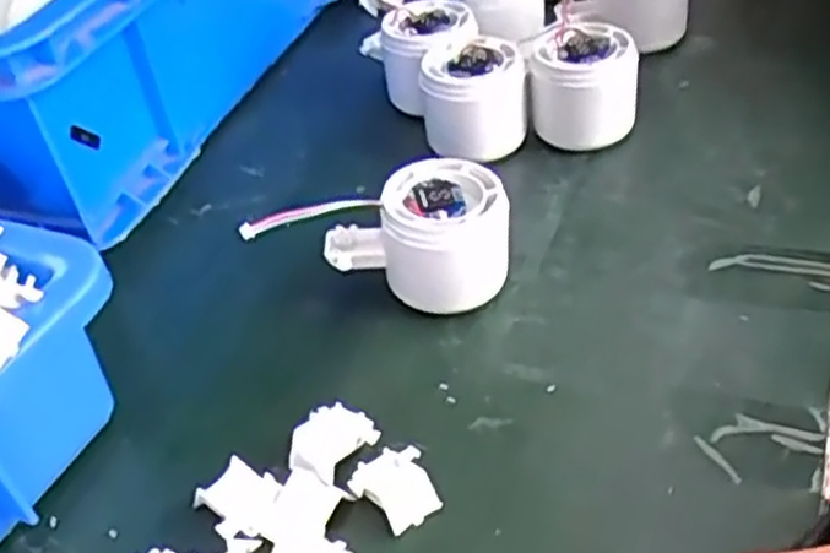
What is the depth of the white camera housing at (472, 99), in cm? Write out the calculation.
Opposite edges: (480, 35), (480, 162)
Real size ≈ 7.2 cm
Size in the image = 162 − 35 = 127 px
Focal length ≈ 910 px
Distance = focal length × real size ÷ size in the image = 910 × 7.2 ÷ 127 = 51.6 cm
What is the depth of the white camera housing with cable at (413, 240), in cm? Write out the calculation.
Opposite edges: (240, 235), (510, 235)
Real size ≈ 12.6 cm
Size in the image = 510 − 240 = 270 px
Distance = focal length × real size ÷ size in the image = 910 × 12.6 ÷ 270 = 42.5 cm
